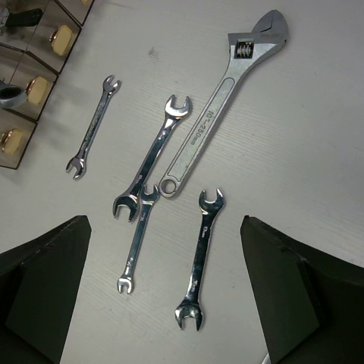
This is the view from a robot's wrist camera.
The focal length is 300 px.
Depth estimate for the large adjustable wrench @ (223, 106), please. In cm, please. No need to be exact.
34 cm
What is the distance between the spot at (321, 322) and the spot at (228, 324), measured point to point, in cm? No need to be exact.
27 cm
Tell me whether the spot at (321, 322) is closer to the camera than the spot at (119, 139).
Yep
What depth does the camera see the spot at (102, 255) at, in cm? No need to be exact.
37 cm
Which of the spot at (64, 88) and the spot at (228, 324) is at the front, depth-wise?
The spot at (228, 324)
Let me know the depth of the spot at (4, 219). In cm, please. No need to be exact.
43 cm
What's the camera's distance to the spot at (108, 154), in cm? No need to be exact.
39 cm
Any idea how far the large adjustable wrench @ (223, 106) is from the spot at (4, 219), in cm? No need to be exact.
35 cm
